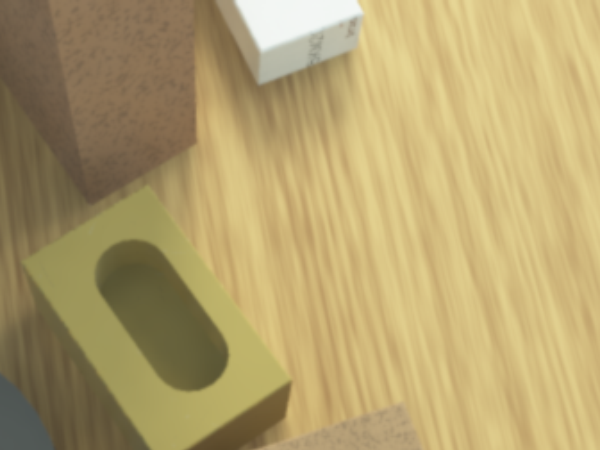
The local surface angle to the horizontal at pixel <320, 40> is 89 deg.
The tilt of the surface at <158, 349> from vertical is 90 deg.
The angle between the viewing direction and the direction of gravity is 25 deg.
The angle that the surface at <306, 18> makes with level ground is 0 deg.
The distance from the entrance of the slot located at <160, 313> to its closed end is 2 cm.
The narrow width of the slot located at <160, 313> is 2 cm.
